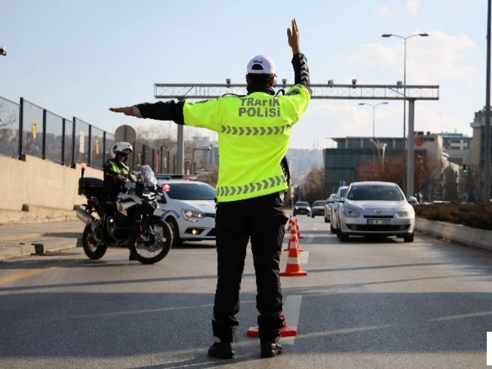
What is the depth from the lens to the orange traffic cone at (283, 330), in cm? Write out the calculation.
Opposite edges: (247, 330), (297, 329)
True span parallel to the image plane ~ 39.4 cm
Apparent span = sqrt((297 - 247)**2 + (330 - 329)**2) = 50 px
Focal length ~ 970 px
Depth = focal length * true span / apparent span = 970 * 39.4 / 50 = 764.4 cm
